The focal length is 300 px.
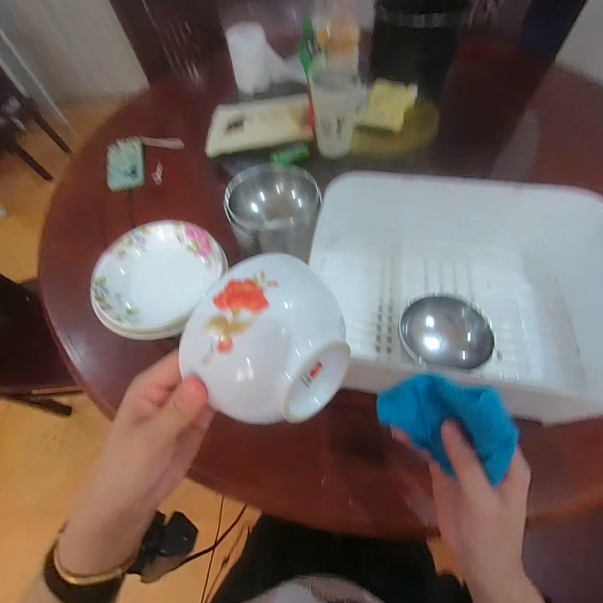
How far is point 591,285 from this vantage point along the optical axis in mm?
378

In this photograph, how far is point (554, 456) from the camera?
0.38 metres

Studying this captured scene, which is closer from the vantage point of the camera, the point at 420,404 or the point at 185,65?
the point at 420,404

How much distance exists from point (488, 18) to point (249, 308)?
1.51 meters

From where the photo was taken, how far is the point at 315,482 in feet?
1.24

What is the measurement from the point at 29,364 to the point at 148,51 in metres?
1.17

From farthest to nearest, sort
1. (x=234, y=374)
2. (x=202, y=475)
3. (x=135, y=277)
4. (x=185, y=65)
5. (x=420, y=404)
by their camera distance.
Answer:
(x=185, y=65) → (x=135, y=277) → (x=202, y=475) → (x=420, y=404) → (x=234, y=374)

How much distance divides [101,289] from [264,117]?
0.51 m

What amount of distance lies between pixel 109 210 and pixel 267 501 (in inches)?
25.37

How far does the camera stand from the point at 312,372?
19.8 cm

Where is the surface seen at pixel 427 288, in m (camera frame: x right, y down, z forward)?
(0.206, -0.022, 0.484)

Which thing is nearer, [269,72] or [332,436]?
[332,436]

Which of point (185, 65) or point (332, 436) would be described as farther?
point (185, 65)

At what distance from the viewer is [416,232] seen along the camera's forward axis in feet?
1.73

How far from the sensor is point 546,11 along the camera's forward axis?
1.20 m

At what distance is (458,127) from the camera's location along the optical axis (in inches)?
53.01

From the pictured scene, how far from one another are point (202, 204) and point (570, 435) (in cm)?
71.9

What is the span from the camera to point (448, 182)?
1.622 ft

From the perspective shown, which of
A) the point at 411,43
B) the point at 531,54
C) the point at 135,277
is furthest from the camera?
the point at 531,54

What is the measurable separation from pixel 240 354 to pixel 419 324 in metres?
0.28

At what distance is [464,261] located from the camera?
50.1cm

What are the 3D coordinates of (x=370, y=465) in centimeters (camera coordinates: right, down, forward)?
(8.9, 21.2, 38.1)

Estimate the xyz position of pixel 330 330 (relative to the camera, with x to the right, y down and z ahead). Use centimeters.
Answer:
(2.0, 2.1, 20.9)
